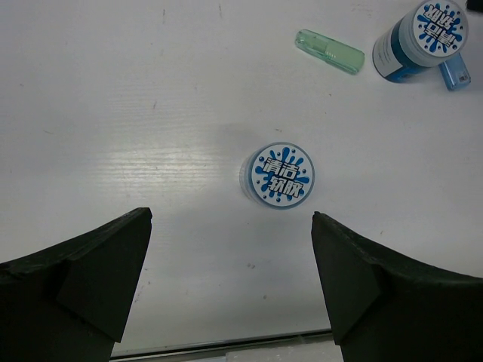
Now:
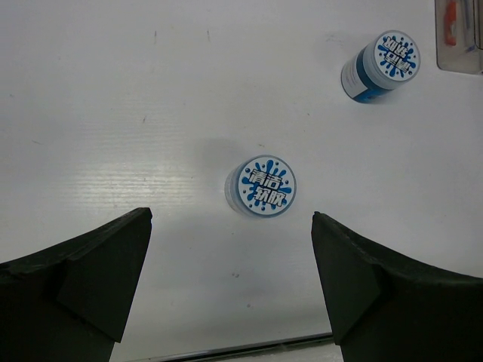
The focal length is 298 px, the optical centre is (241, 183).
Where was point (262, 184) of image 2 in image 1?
[277, 173]
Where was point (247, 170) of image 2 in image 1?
[261, 159]
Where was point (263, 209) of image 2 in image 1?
[278, 200]
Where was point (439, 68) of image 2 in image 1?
out of view
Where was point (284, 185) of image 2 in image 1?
[301, 174]
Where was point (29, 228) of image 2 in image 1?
[44, 218]
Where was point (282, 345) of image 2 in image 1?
[300, 336]
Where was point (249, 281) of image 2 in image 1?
[265, 272]
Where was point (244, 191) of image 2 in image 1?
[257, 182]
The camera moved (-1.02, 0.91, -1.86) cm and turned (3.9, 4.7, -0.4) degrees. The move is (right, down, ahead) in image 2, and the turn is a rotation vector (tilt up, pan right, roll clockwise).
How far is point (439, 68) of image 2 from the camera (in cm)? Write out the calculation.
In image 1: out of view, so can't triangulate
Depth by eye ≈ 43.3 cm
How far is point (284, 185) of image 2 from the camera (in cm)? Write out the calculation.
In image 1: (301, 174)
Lens distortion: small
With the camera's turn undone = (301, 174) rotated by (-3.9, -4.7, 0.4) degrees = (276, 195)
Disparity in y = 195 - 185 = 10 px
Pixels from centre = 195 - 183 = 12 px
Depth = (focal length × move down - pixels from centre × move ahead) / disparity = (298 × 0.91 - 12 × (-1.86)) / 10 = (271.18 - (-22.32)) / 10 = 293.5 / 10 = 29.4 cm
